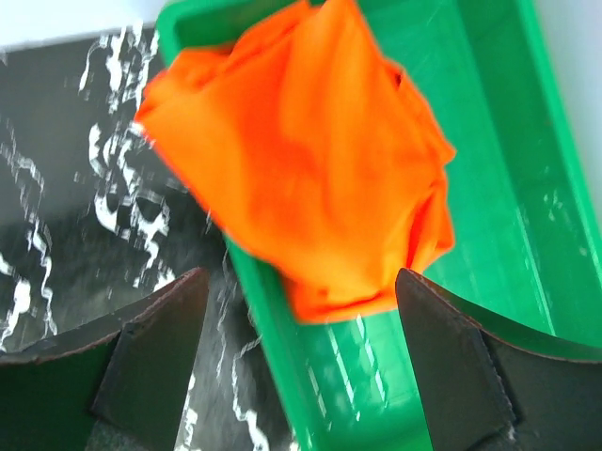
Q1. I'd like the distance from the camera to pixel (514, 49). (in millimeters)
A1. About 264 mm.

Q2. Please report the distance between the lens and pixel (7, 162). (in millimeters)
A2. About 275 mm.

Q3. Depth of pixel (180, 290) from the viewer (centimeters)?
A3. About 11.8 cm.

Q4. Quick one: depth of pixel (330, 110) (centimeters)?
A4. About 23.5 cm.

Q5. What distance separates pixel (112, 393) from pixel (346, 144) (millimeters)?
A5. About 200 mm.

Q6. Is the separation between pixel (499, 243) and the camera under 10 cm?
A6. No.

